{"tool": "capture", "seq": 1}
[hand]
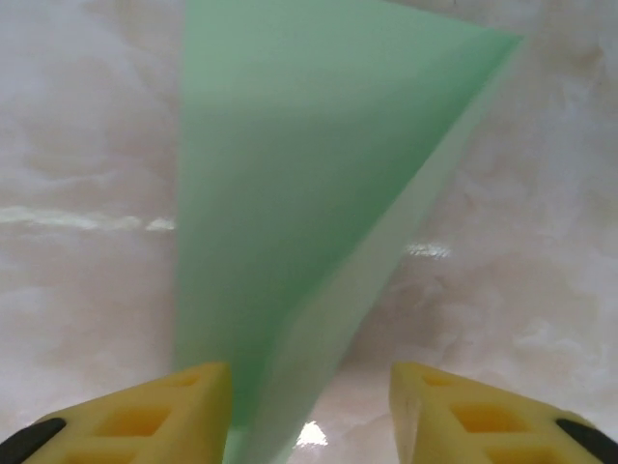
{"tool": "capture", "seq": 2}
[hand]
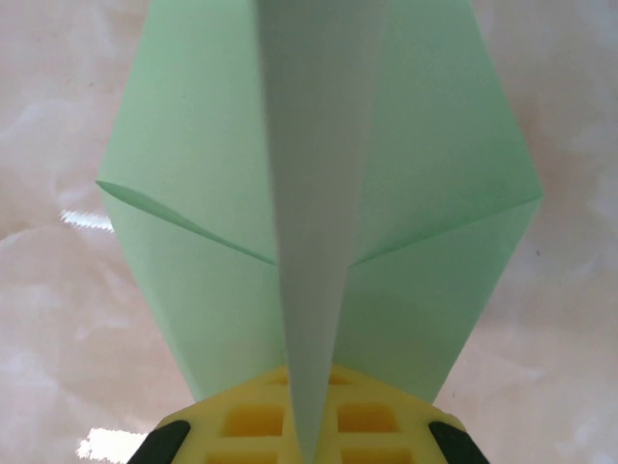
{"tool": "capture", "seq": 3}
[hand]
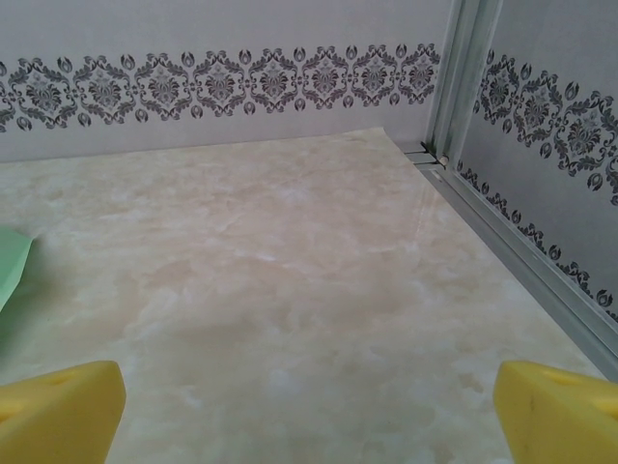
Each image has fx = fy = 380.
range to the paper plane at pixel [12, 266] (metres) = 0.26
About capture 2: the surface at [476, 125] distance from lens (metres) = 0.09
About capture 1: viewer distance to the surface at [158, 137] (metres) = 0.10
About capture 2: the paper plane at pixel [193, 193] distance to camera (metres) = 0.09
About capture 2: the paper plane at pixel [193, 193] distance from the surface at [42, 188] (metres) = 0.05
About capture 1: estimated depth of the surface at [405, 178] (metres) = 0.11
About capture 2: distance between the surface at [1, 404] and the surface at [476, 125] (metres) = 0.16
